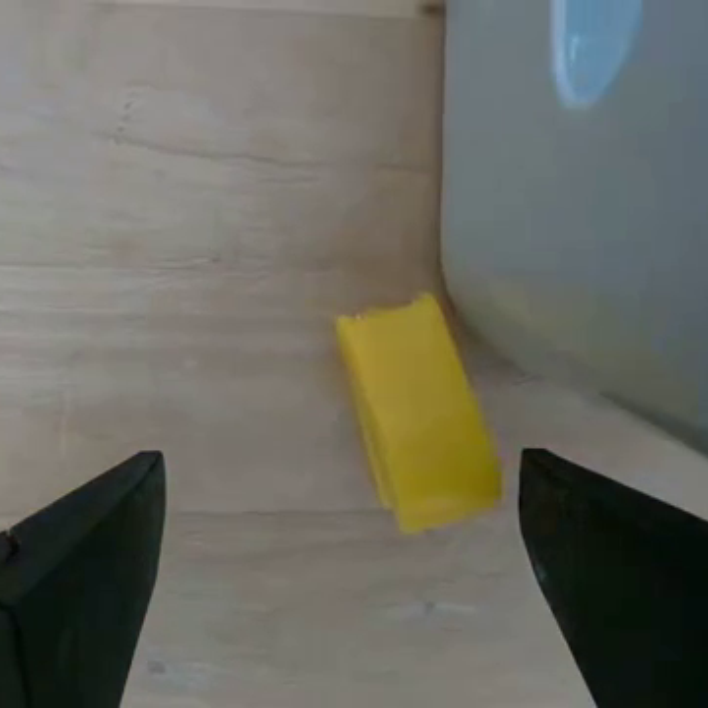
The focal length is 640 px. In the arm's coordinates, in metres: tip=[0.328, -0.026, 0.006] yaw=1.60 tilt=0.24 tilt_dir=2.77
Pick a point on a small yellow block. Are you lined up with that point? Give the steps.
Small yellow block: at (415, 415)
Spot straight below the gripper: (322, 448)
Error right in the picture: about 0.012 m
Error up in the picture: about 0.010 m
Picture right, in the arm's axes = (cos(yaw), sin(yaw)) = (cos(1.60), sin(1.60)) = (-0.029, 1.000)
Picture up, in the arm's axes = (-sin(yaw), cos(yaw)) = (-1.000, -0.029)
Move = error right * picture right + error up * picture up = 0.012 * (-0.029, 1.000) + 0.010 * (-1.000, -0.029) = (-0.010, 0.012) m
New position = tip + move = (0.328, -0.026) + (-0.010, 0.012) = (0.318, -0.014) m
Length of the move = sqrt((-0.010)^2 + 0.012^2) = 0.016 m
Lined up (within 0.02 m)? 0.016 < 0.02, so yes
